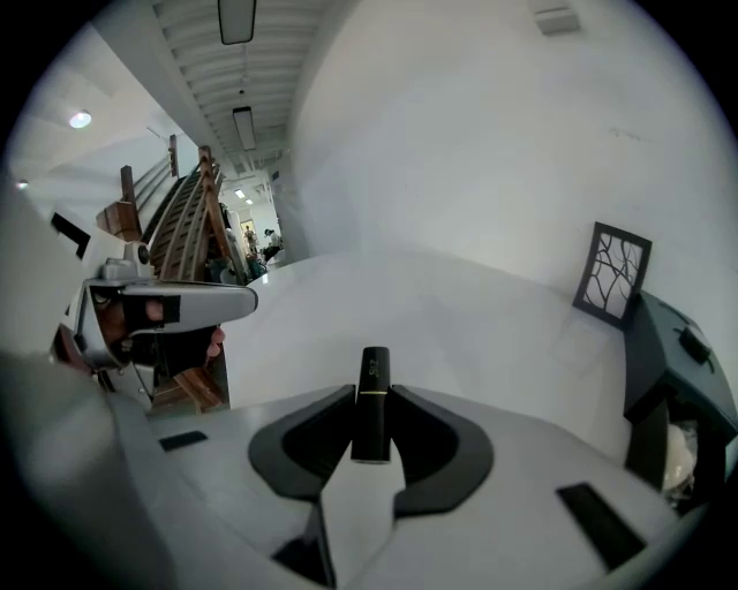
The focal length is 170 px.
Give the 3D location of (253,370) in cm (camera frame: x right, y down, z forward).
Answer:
(-15.0, 9.1, 18.6)

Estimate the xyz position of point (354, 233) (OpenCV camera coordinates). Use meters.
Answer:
(-0.101, -0.379, 0.976)

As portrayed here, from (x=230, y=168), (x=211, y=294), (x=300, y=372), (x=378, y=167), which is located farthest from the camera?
(x=230, y=168)

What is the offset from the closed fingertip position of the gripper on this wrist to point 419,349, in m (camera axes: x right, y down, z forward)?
(0.061, 0.006, 0.084)

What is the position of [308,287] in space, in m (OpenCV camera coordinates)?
(-0.149, -0.025, 0.395)

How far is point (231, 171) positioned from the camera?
2.320m

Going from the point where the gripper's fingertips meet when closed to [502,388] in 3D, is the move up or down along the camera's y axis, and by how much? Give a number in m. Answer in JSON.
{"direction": "down", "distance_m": 0.031}

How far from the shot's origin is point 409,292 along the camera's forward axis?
0.310m

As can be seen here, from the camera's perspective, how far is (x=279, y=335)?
0.244 meters

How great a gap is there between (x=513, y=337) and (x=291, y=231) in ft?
10.010

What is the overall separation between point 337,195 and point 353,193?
253 mm

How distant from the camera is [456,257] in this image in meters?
0.443

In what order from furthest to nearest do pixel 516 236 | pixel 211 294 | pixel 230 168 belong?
pixel 230 168
pixel 516 236
pixel 211 294

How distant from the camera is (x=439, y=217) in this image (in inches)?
17.70

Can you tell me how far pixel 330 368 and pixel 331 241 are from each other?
135.9cm

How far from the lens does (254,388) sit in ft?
0.530

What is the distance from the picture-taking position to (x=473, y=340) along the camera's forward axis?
18.8 cm

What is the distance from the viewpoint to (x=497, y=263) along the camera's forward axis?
34.6cm

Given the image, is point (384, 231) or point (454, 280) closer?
point (454, 280)

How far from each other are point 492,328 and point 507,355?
0.046 meters

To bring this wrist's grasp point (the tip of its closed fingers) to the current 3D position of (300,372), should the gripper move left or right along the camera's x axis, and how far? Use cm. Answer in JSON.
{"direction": "left", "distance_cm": 7.4}

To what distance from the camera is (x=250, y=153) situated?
2095mm

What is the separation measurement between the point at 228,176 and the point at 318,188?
3.013 m

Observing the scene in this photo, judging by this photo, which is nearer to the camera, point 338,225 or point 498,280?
point 498,280

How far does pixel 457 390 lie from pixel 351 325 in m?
0.158

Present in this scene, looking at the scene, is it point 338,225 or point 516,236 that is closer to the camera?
point 516,236

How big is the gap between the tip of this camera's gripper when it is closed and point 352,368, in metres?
0.079
